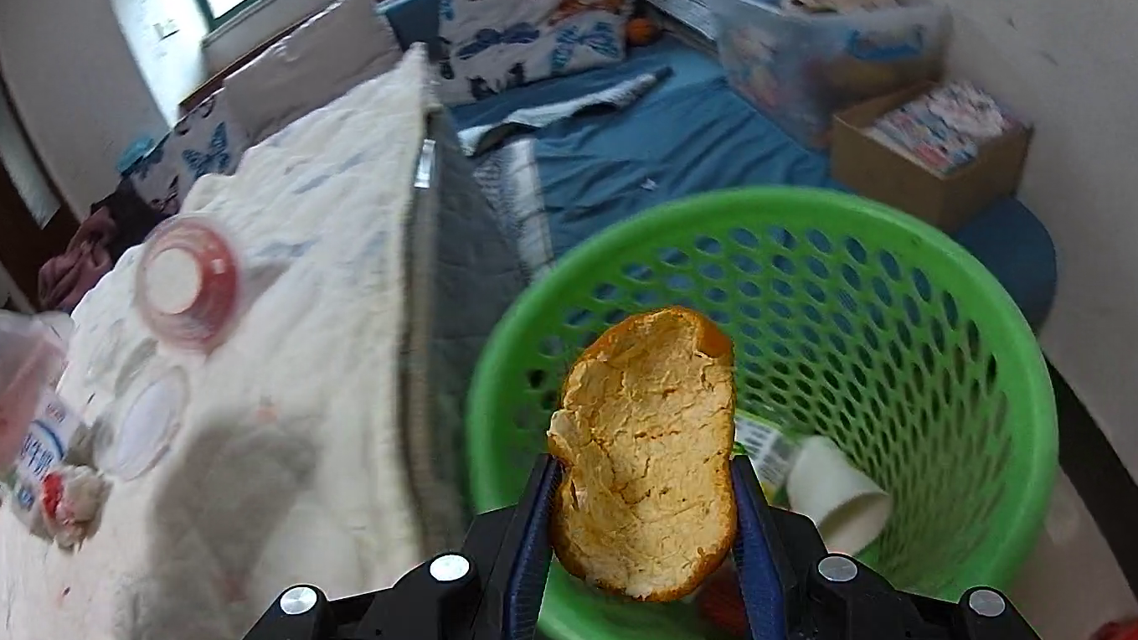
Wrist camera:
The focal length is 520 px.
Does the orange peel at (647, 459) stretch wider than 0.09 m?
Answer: No.
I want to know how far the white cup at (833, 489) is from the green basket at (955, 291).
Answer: Approximately 0.172 m.
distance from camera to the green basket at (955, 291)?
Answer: Approximately 0.239 m.
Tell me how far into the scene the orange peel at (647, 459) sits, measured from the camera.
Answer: Approximately 0.113 m.
